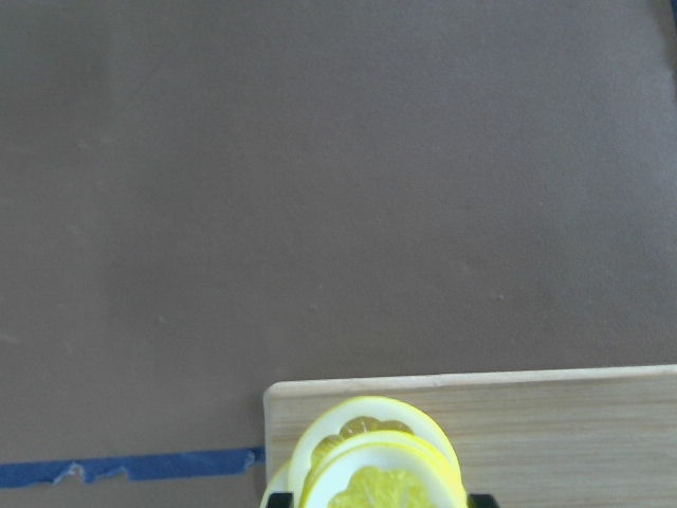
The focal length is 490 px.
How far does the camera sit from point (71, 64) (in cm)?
23.0

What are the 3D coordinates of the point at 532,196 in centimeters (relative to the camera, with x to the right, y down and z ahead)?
(8.0, -2.3, 20.4)

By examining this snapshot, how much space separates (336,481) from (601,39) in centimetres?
20.5

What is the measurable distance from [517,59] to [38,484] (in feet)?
0.900

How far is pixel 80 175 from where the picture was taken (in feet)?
0.732

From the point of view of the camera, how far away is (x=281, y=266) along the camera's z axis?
21.0cm

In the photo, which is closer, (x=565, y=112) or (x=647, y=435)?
(x=647, y=435)

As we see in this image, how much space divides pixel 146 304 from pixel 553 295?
0.171m

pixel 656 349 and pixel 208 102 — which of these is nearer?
pixel 656 349

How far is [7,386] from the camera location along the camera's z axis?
0.214 m

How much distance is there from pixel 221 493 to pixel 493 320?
13.2 cm

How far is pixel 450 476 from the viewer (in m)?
0.131

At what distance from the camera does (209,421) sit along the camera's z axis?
0.204m

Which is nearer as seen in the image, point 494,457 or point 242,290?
point 494,457

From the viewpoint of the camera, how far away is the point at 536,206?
0.667ft

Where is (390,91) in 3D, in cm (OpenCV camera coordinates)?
(2.2, -7.1, 21.5)

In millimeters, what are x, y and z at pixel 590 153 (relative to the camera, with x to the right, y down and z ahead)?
(105, -41, 204)

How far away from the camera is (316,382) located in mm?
190

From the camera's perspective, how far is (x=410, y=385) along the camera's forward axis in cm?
18.3

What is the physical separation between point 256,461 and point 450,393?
0.084m

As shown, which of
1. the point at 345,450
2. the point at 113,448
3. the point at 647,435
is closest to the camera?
the point at 345,450

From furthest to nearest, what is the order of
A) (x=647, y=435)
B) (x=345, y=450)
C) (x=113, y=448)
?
(x=113, y=448) → (x=647, y=435) → (x=345, y=450)

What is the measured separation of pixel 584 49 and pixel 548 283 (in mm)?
102
